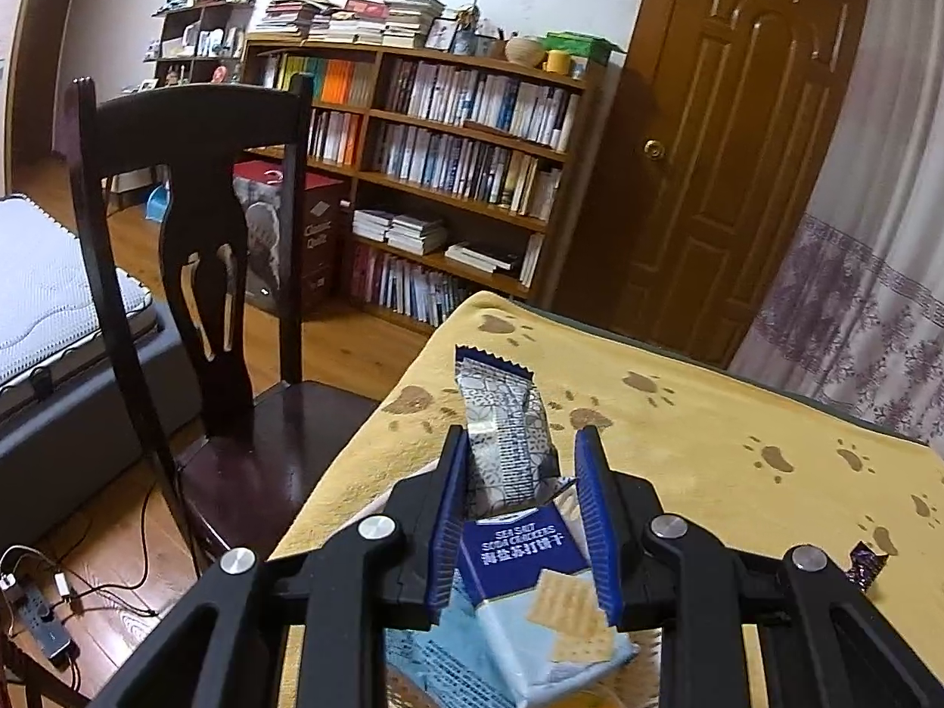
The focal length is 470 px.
How wide is the silver patterned wrapper seen at 506,425, for grasping purposes?

20 mm.

Which of the two, the wooden bookshelf seen at 448,147 or the silver patterned wrapper seen at 506,425, is further from the camera?

The wooden bookshelf.

